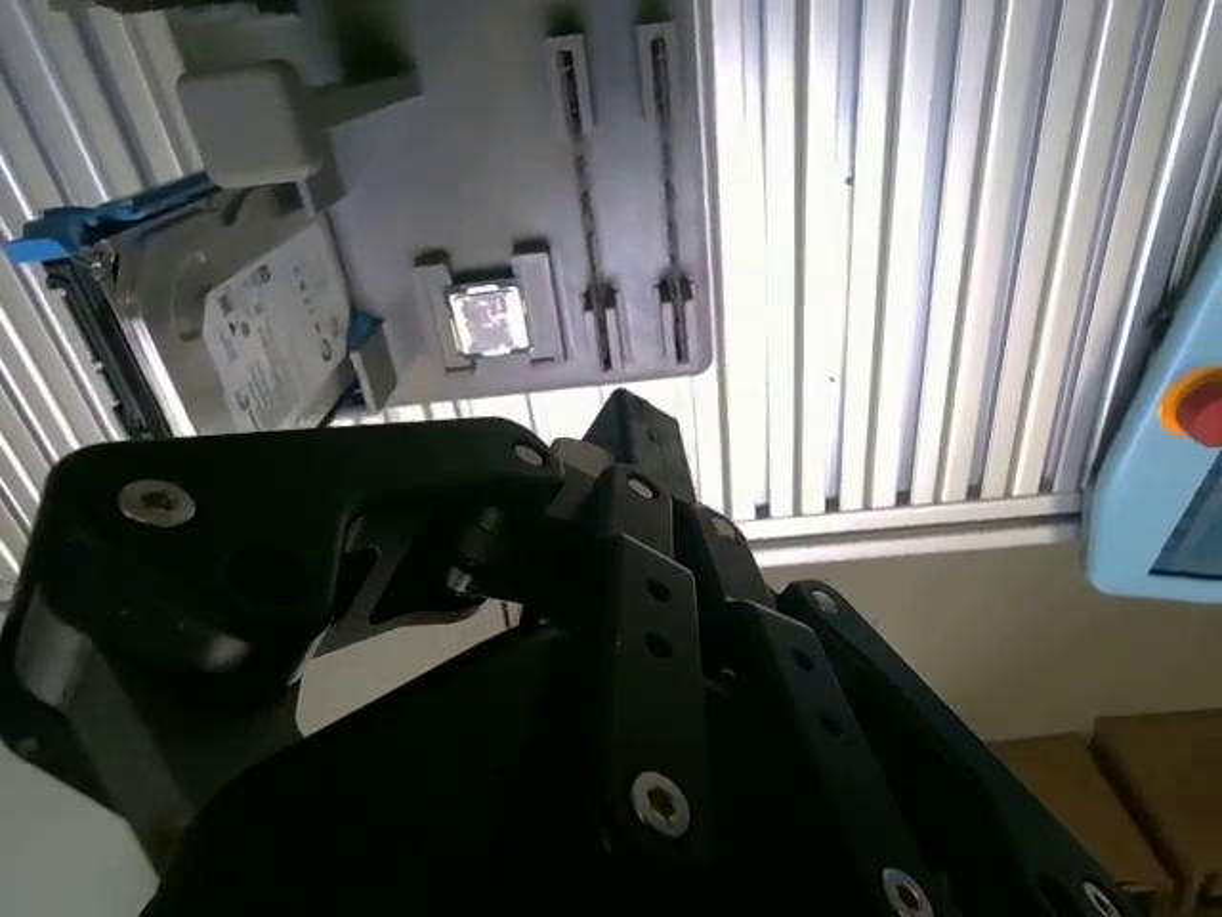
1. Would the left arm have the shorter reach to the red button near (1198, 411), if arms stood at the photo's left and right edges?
no
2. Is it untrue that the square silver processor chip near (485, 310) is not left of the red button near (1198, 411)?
yes
